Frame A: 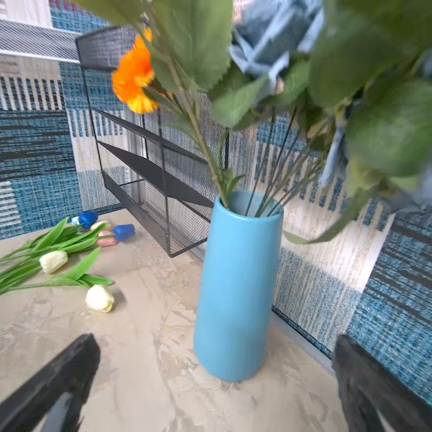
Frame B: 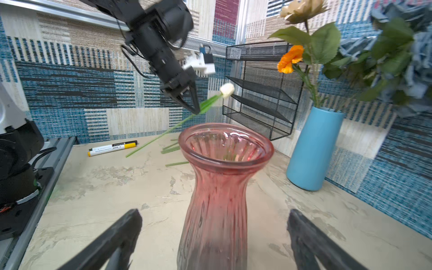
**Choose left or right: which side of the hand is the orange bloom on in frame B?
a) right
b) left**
a)

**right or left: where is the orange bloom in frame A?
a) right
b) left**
b)

